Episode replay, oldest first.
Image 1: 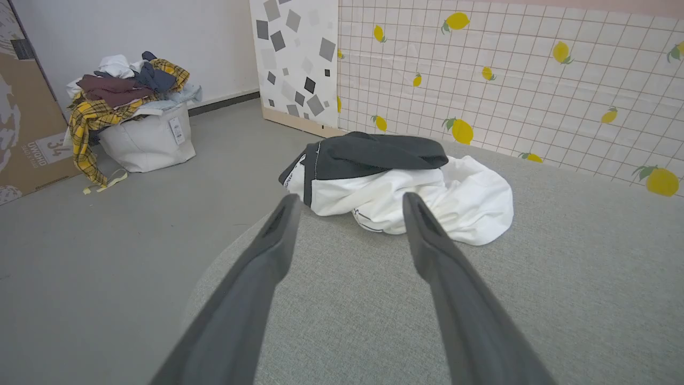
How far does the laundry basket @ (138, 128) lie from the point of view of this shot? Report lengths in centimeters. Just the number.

100.7

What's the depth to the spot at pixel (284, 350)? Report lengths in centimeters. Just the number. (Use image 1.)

21.5

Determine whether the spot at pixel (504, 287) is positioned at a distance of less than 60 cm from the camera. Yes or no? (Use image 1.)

Yes

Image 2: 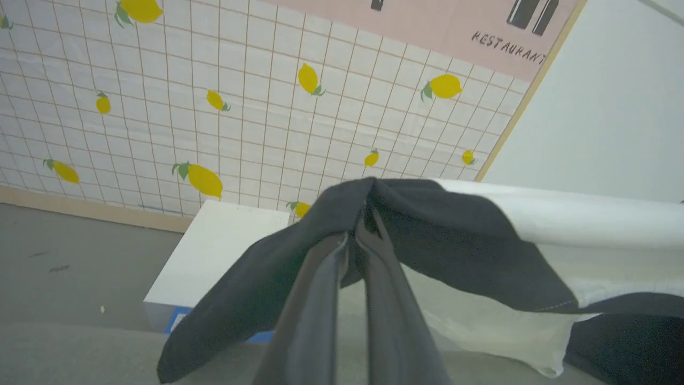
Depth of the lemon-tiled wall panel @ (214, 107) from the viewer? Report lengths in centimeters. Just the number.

55.1

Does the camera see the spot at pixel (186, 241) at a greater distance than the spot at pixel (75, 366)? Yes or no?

Yes

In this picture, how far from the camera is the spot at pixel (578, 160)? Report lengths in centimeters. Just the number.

87.2

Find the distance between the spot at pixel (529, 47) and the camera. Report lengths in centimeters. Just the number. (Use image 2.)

51.7

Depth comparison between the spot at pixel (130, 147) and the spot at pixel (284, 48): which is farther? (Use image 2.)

spot at pixel (130, 147)

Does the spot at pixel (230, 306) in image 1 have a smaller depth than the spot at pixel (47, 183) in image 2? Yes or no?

Yes

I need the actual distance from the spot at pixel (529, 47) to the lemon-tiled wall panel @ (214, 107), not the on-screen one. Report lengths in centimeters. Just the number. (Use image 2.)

66.2

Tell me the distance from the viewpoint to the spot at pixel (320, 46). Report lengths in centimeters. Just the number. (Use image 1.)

116.1

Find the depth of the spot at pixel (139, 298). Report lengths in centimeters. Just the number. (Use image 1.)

66.4

